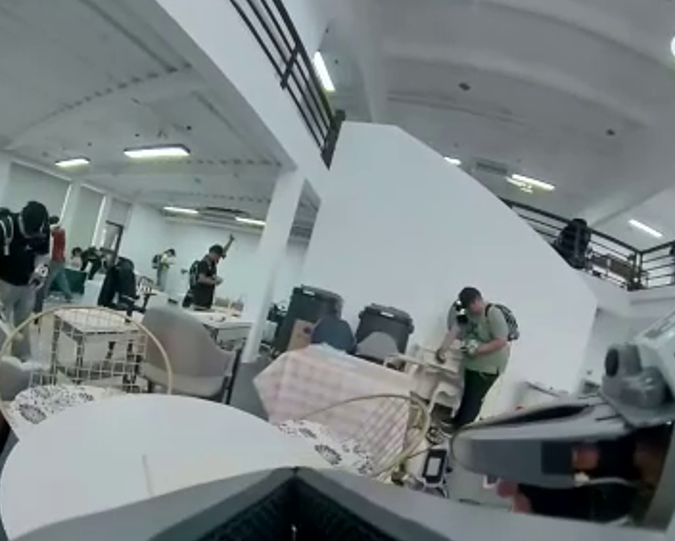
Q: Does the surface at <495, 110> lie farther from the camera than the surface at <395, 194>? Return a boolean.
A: True
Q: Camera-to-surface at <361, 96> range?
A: Approx. 5.66 m
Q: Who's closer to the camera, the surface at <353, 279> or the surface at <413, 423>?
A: The surface at <413, 423>
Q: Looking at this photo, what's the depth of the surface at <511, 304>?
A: Approx. 3.49 m
